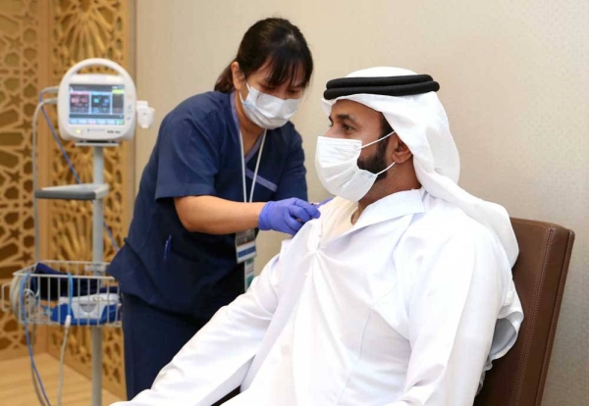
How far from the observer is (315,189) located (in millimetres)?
2355

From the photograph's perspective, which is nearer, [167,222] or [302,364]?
[302,364]

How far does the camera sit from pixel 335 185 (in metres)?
1.47

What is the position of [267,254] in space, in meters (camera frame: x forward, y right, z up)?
(2.58, -0.11, -0.20)

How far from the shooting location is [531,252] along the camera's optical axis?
1.38 metres

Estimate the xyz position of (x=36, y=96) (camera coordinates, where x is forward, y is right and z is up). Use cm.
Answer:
(402, -158, 65)

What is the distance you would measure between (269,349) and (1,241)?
287cm

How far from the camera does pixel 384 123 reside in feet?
4.71

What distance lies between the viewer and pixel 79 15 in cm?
374

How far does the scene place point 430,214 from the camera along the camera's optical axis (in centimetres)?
140

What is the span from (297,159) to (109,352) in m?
2.05

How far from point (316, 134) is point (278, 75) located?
0.49 meters

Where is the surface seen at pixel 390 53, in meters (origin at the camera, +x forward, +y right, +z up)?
(1.99, 0.29, 0.45)

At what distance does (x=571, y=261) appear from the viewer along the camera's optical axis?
1.55 metres

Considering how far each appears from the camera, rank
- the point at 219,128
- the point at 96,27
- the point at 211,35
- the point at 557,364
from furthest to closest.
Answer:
the point at 96,27 > the point at 211,35 > the point at 219,128 > the point at 557,364

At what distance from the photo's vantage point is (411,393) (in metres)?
1.18

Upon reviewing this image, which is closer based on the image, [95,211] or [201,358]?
[201,358]

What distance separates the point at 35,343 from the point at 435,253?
3.52 metres

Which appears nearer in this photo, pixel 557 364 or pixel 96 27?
pixel 557 364

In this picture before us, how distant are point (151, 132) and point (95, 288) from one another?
1.15m

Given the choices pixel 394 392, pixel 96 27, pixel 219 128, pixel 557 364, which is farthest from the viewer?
pixel 96 27

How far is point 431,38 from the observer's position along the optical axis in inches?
73.2

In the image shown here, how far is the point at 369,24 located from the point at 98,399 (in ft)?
5.24
